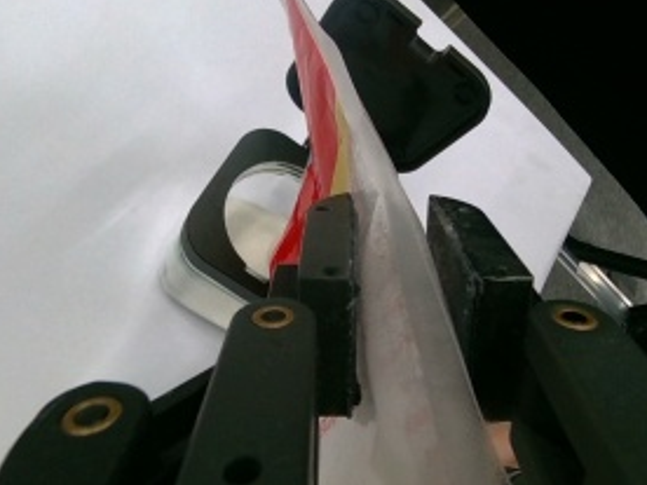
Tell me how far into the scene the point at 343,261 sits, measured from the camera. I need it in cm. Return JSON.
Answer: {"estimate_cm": 8.4}
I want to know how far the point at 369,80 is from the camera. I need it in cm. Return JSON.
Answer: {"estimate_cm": 19.9}
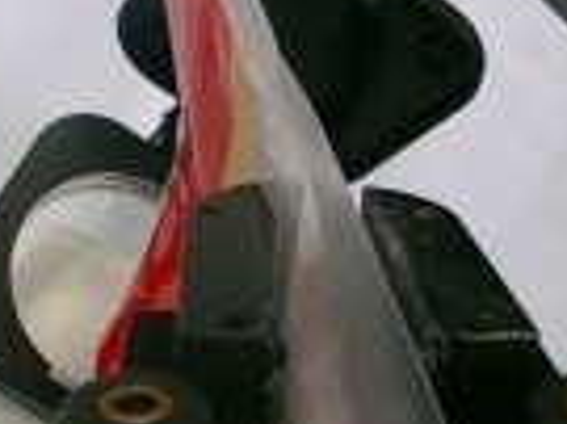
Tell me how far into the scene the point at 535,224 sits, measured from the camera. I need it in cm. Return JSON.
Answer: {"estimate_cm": 40.2}
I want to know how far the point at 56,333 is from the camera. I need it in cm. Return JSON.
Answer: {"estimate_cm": 29.1}
